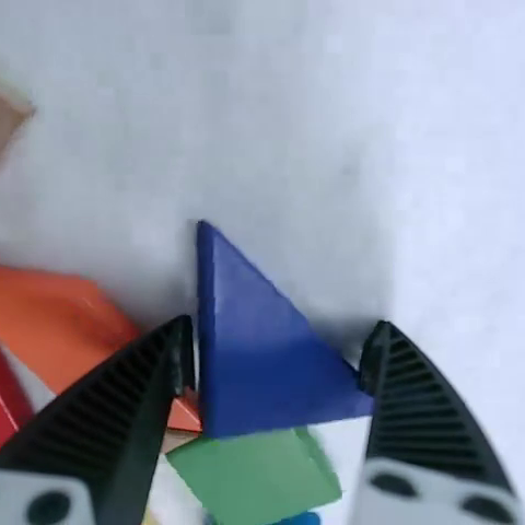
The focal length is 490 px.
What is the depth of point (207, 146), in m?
0.104
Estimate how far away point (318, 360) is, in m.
0.123
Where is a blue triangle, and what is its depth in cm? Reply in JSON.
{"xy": [271, 376], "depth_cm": 12.3}
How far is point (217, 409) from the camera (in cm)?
12.6
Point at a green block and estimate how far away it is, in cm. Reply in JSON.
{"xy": [264, 478], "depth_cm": 14.1}
